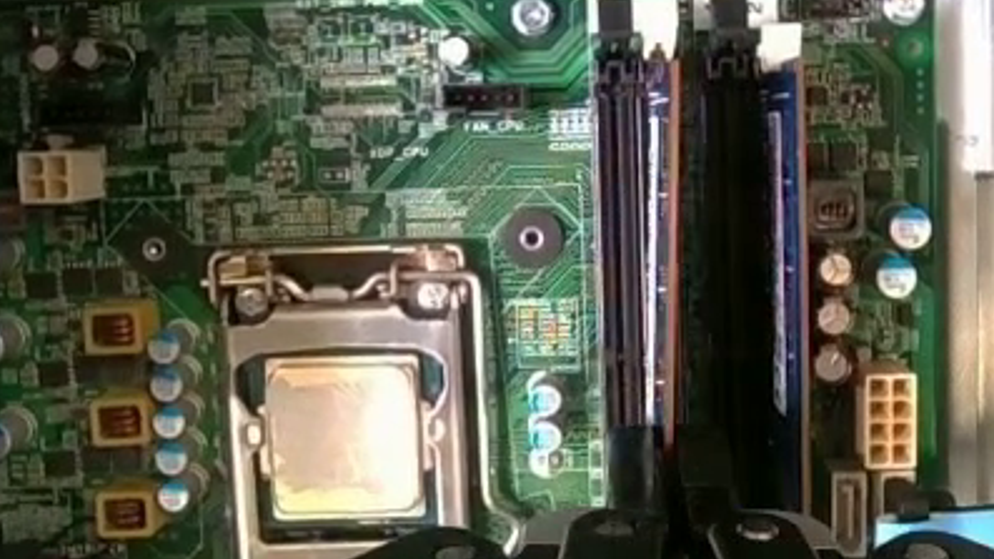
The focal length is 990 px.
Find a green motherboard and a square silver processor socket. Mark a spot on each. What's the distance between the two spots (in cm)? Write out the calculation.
Green motherboard: pixel (196, 297), depth ≈ 19.5 cm
Square silver processor socket: pixel (341, 414), depth ≈ 19.3 cm
Offset across the image ≈ 3.7 cm
Depth offset = 19.5 − 19.3 = 0.2 cm
Total distance = √(offset across the image² + depth offset²) = √(3.7² + 0.2²) = 3.7 cm
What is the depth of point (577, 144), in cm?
19.4
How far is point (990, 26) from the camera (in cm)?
19.7
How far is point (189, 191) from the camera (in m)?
0.194
